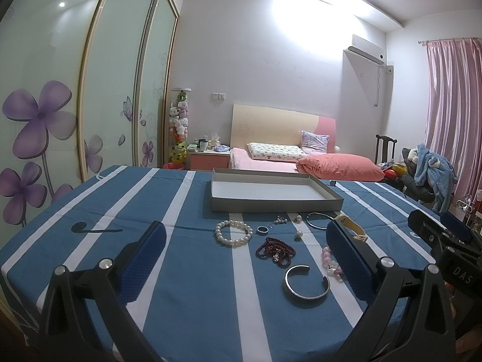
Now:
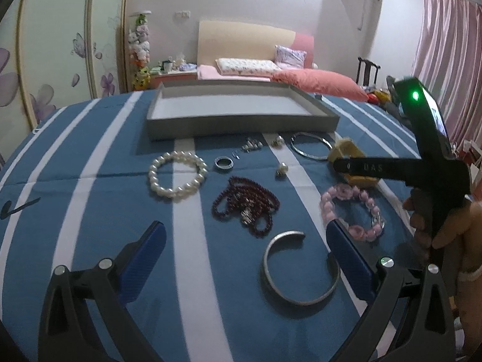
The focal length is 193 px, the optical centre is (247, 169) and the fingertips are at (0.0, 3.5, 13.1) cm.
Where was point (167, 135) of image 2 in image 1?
[224, 209]
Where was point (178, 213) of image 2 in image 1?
[235, 253]
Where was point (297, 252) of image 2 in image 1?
[304, 276]
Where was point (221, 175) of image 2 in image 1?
[261, 236]
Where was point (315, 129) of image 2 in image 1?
[325, 209]
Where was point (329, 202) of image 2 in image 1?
[327, 252]
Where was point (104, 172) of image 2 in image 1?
[180, 225]
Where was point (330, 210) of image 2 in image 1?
[326, 256]
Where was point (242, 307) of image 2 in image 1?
[272, 299]
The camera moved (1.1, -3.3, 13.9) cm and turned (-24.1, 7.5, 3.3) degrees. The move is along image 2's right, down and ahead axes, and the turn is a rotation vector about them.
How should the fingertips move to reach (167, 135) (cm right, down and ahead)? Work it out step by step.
Match in image 1: (224, 209)
Lens distortion: too large to triangulate
Depth by eye ≈ 25.2 cm
Right of the camera ≈ -11.2 cm
Down from the camera ≈ -4.7 cm
From the fingertips = (right, down, depth) - fingertips = (-11.2, -4.7, 25.2) - (0.0, 3.5, 13.1) = (-11.2, -8.2, 12.1) cm
Would closing now pinch that exact spot? no
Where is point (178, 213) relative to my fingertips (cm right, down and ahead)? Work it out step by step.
Match in image 1: (235, 253)
Lens distortion: too large to triangulate
Depth by eye ≈ 16.7 cm
Right of the camera ≈ -6.3 cm
Down from the camera ≈ 4.1 cm
From the fingertips = (right, down, depth) - fingertips = (-6.3, 4.1, 16.7) - (0.0, 3.5, 13.1) = (-6.3, 0.6, 3.6) cm
Would closing now pinch that exact spot? no
